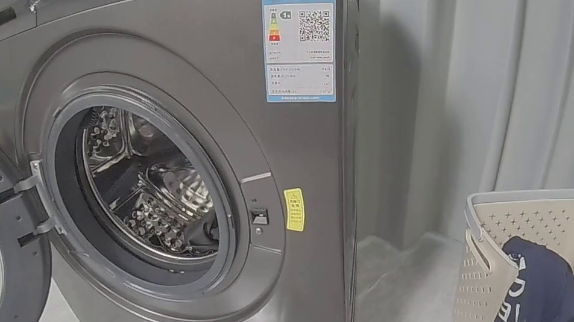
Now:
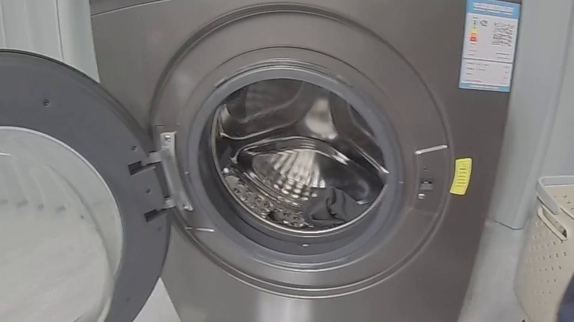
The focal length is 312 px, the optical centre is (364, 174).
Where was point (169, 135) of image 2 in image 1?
[36, 163]
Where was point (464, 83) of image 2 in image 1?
[272, 95]
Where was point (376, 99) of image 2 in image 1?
[186, 122]
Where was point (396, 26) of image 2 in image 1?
[186, 36]
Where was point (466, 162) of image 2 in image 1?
[296, 194]
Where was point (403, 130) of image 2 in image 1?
[222, 155]
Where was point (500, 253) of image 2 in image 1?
[445, 273]
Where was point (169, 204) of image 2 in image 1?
[43, 229]
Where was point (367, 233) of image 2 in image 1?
[215, 268]
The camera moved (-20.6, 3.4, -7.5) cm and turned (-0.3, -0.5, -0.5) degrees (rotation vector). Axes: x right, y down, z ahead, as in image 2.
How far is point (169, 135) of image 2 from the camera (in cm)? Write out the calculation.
In image 1: (36, 163)
Lens distortion: too large to triangulate
Depth by eye ≈ 41.2 cm
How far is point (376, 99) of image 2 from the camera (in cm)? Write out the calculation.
In image 1: (186, 122)
Lens distortion: too large to triangulate
Depth by eye ≈ 38.6 cm
